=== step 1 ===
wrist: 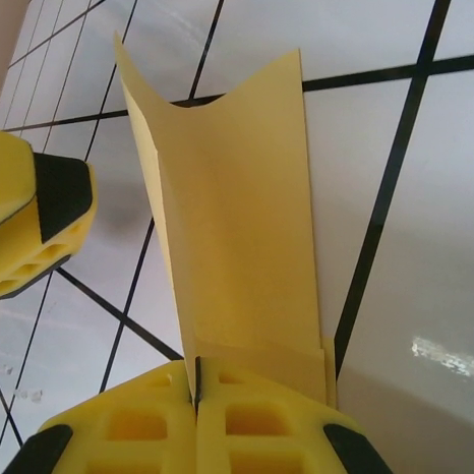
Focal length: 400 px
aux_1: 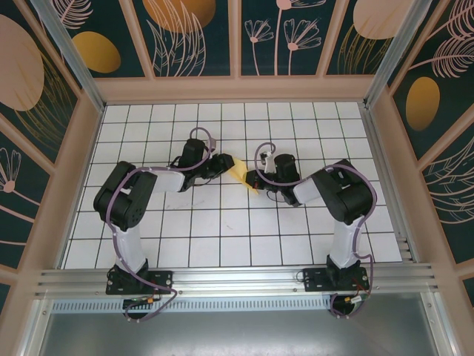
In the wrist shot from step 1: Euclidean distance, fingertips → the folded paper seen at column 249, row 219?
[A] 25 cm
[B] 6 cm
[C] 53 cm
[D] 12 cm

B

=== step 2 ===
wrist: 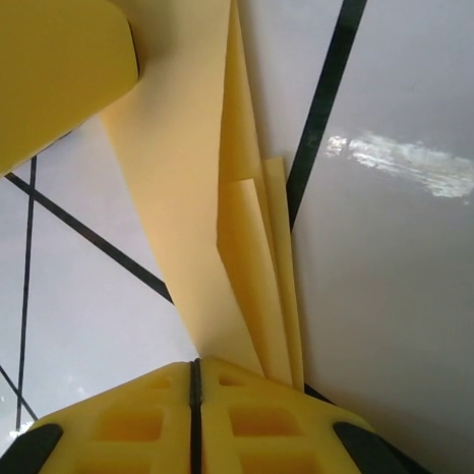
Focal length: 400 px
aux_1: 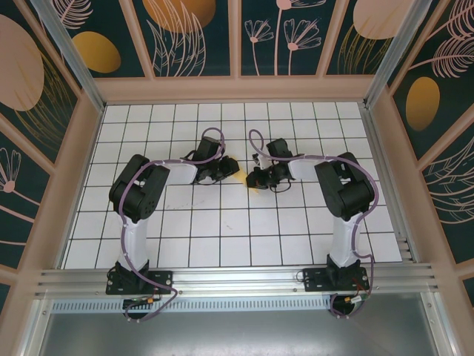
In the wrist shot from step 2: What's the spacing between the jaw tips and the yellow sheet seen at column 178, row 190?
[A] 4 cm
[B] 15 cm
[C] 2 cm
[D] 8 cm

A

